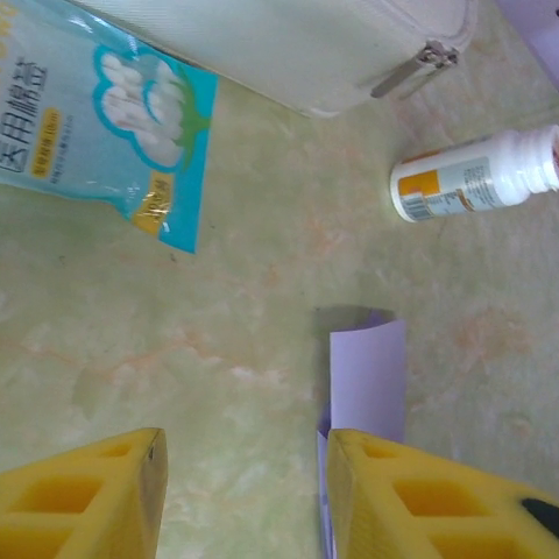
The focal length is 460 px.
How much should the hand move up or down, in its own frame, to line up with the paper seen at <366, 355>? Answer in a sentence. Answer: The gripper's vertical error to the paper seen at <366, 355>, expressed in its own frame, is 111 millimeters down.
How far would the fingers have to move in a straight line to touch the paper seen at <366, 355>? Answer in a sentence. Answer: Measured at the fingertips, my distance to the paper seen at <366, 355> is 210 millimeters.
